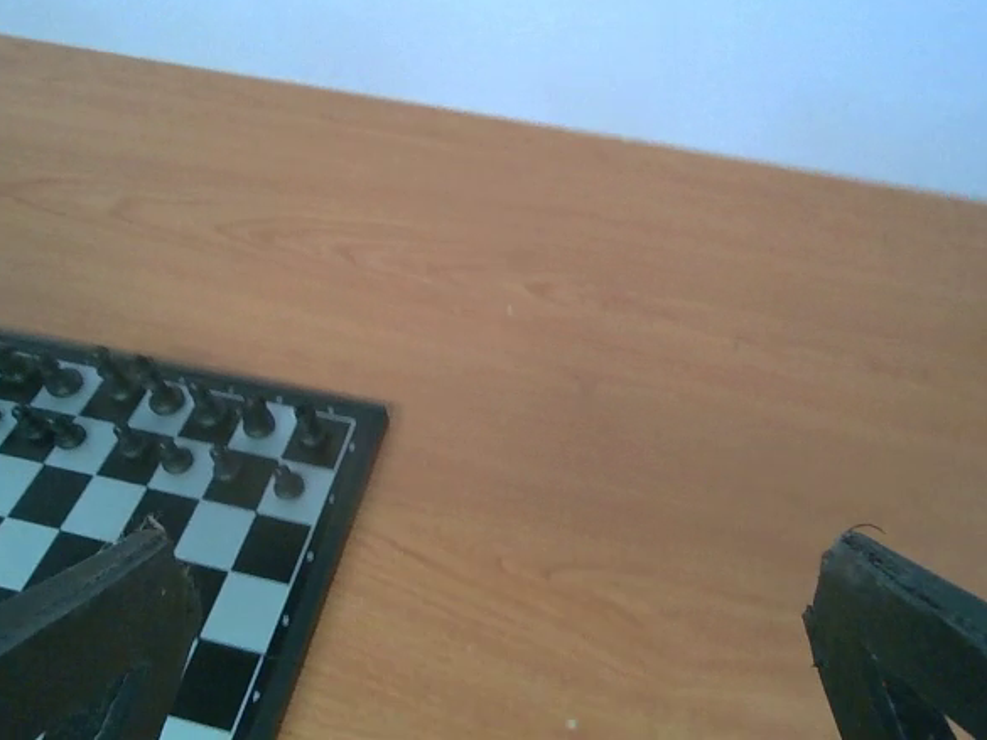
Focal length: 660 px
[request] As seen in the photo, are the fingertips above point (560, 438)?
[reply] No.
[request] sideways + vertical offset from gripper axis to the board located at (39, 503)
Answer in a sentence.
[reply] It's 24.4 cm left and 15.9 cm down in the gripper's frame.
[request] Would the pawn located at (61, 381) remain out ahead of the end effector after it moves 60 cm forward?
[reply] no
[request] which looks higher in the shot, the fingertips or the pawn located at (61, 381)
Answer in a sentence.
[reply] In the shot, the pawn located at (61, 381) appears higher than the fingertips.
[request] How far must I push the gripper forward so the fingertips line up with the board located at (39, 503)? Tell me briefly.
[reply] Roughly 19.7 cm.
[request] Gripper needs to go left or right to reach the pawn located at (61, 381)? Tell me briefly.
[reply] Left, that's it.
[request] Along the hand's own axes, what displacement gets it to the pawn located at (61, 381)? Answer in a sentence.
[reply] In the end effector's own frame, reaching the pawn located at (61, 381) takes a move of 25.8 cm left, 12.0 cm down and 25.8 cm forward.
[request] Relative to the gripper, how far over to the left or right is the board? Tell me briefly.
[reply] Estimate: 24.4 cm left.
